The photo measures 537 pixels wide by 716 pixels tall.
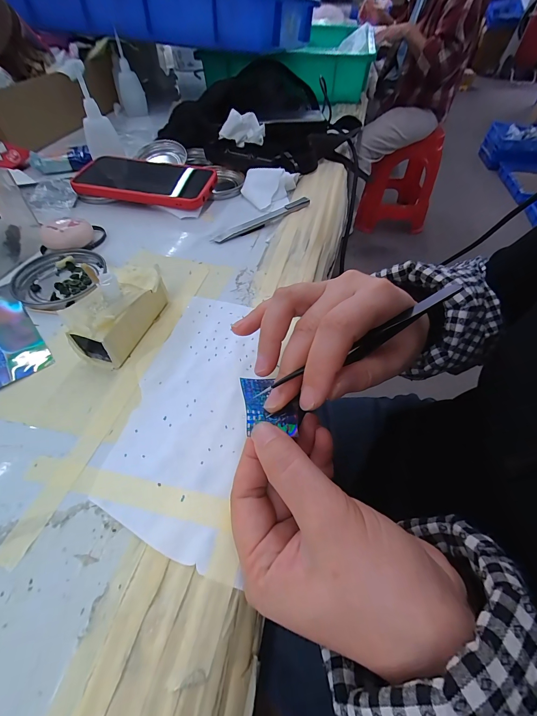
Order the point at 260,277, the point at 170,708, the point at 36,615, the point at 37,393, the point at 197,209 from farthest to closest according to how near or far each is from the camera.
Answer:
the point at 197,209
the point at 260,277
the point at 37,393
the point at 36,615
the point at 170,708

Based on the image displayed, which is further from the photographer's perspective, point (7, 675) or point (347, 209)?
point (347, 209)

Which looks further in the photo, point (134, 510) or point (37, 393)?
point (37, 393)

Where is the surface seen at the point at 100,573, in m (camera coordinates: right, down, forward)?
(-0.084, 0.108, 0.150)

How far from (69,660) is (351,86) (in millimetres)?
903

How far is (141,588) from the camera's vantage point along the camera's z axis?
0.468 ft

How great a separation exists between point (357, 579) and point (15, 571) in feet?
0.54

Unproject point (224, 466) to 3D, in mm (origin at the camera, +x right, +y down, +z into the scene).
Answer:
(-26, 65, 179)

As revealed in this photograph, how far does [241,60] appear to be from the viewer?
1.893 ft

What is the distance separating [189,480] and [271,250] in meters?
0.24

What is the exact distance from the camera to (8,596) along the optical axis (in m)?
0.14

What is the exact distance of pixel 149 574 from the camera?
147 millimetres

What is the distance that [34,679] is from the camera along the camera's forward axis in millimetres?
127

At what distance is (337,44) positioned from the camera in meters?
0.92

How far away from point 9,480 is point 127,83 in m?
0.72

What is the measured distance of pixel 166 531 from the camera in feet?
0.52

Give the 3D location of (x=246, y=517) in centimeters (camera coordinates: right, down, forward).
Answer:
(-1.1, 7.7, 14.4)

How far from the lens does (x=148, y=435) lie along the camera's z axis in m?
0.19

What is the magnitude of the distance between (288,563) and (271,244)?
28.7cm

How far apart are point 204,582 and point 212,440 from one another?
7.2cm

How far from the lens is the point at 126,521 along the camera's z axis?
0.532 ft

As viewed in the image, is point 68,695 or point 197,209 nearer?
point 68,695

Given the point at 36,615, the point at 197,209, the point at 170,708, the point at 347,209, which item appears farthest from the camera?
the point at 347,209
